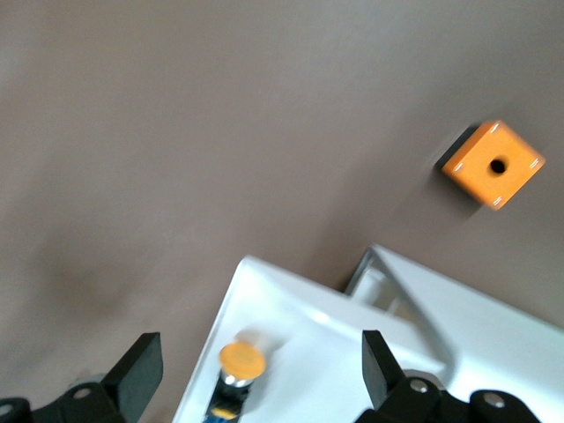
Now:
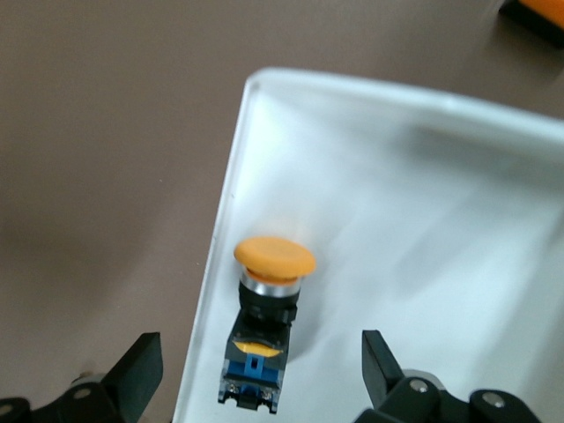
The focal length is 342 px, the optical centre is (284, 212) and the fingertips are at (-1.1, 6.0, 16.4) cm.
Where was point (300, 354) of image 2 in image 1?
[250, 408]
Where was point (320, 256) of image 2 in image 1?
[268, 359]
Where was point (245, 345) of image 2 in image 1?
[216, 411]
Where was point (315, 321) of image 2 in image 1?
[261, 393]
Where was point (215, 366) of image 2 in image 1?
[197, 413]
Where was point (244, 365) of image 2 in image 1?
[215, 420]
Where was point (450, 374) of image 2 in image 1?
out of view
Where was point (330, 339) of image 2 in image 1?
[270, 401]
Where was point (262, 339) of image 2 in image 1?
[227, 407]
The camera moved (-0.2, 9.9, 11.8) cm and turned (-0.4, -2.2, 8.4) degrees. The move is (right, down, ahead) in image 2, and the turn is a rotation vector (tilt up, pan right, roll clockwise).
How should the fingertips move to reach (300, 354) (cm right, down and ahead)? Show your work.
In image 1: (250, 408)
Lens distortion: small
With the camera's turn undone = (250, 408) rotated by (0.4, 2.2, -8.4) degrees = (292, 406)
Parallax in y = 406 - 354 = 52 px
Pixels from centre = 406 - 212 = 194 px
Depth = (focal length × move down - pixels from centre × move ahead) / parallax = (342 × 9.9 - 194 × 11.8) / 52 = (3385.8 - 2289.2) / 52 = 1096.6 / 52 = 21.1 cm
Right of the camera = (x - centre x) × depth / focal length = (300 - 284) × 21.1 / 342 = 1.0 cm
Down from the camera = (y - centre y) × depth / focal length = (354 - 212) × 21.1 / 342 = 8.8 cm
From the fingertips = (right, down, depth) - fingertips = (1.0, 8.8, 21.1) - (-1.1, 6.0, 16.4) = (2.1, 2.8, 4.7) cm
Would the fingertips close on that exact spot? no
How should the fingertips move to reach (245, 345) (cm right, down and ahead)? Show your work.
In image 1: (216, 411)
Lens distortion: small
With the camera's turn undone = (216, 411) rotated by (0.4, 2.2, -8.4) degrees = (259, 414)
Parallax in y = 414 - 345 = 69 px
Pixels from centre = 414 - 212 = 202 px
Depth = (focal length × move down - pixels from centre × move ahead) / parallax = (342 × 9.9 - 202 × 11.8) / 69 = (3385.8 - 2383.6) / 69 = 1002.2 / 69 = 14.5 cm
Right of the camera = (x - centre x) × depth / focal length = (245 - 284) × 14.5 / 342 = -1.7 cm
Down from the camera = (y - centre y) × depth / focal length = (345 - 212) × 14.5 / 342 = 5.6 cm
From the fingertips = (right, down, depth) - fingertips = (-1.7, 5.6, 14.5) - (-1.1, 6.0, 16.4) = (-0.6, -0.4, -1.9) cm
Would the fingertips close on that exact spot? yes
